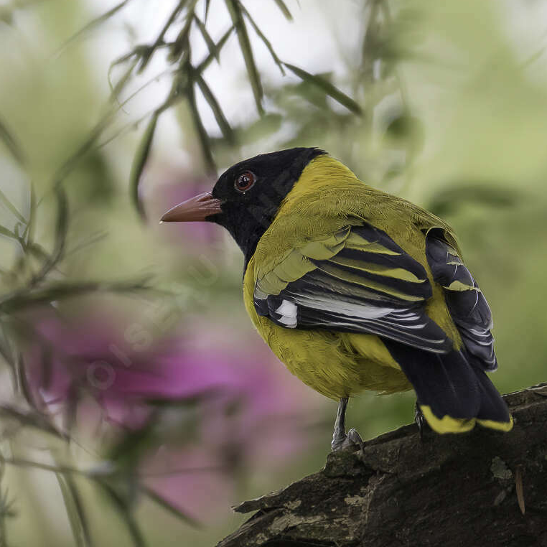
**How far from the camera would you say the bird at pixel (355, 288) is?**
I'd estimate 44.8 centimetres.

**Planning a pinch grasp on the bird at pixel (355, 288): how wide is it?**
Probably around 8.0 centimetres.

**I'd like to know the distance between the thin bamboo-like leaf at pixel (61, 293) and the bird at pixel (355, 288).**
The distance is about 13.5 centimetres.

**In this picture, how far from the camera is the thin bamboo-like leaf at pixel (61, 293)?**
Roughly 51.7 centimetres.

